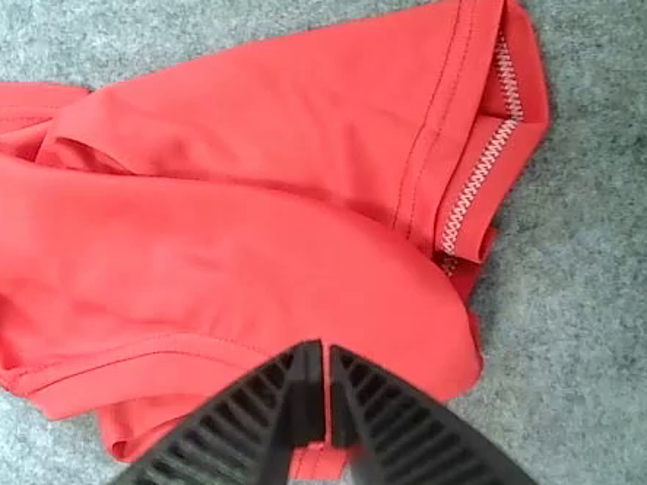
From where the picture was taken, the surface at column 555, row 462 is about 26 centimetres away.
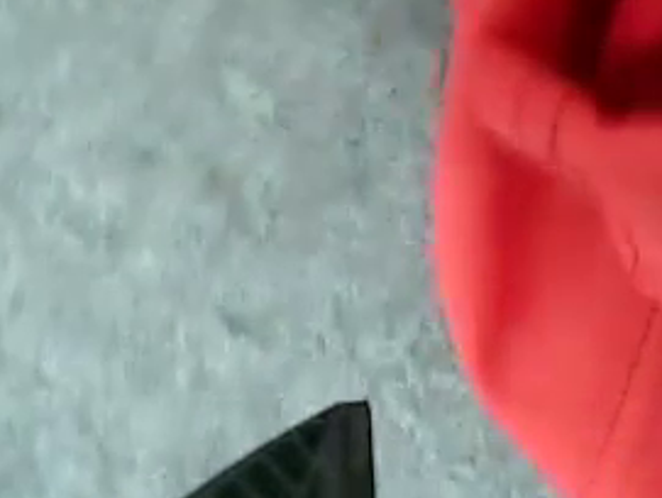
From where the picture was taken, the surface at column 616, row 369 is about 19 centimetres away.
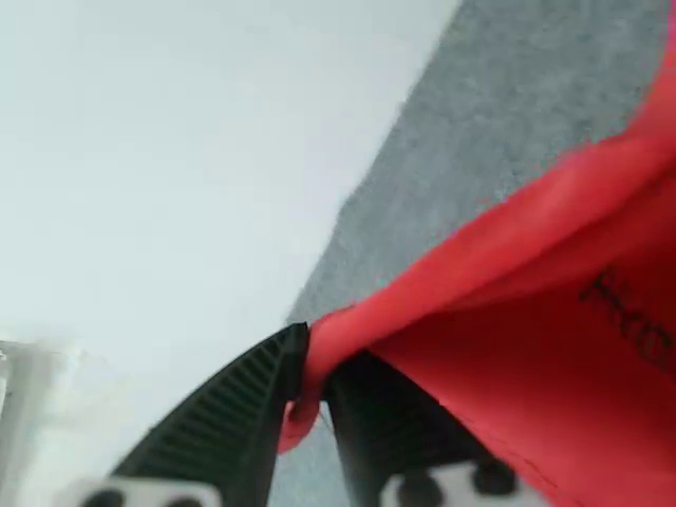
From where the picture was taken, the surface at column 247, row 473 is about 8 centimetres away.
